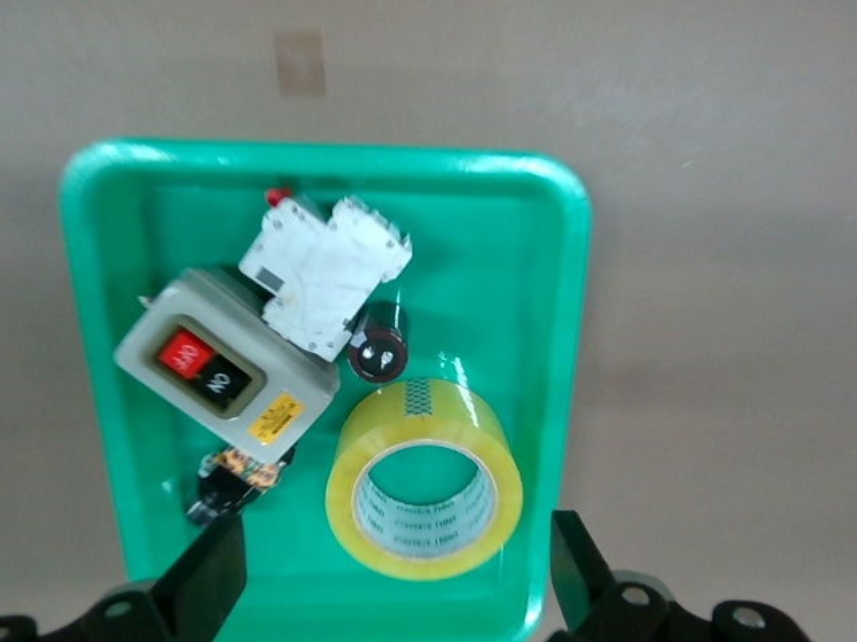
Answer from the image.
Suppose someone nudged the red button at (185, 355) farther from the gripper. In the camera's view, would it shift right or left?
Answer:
left
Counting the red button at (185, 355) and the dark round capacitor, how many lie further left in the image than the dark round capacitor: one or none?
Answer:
one
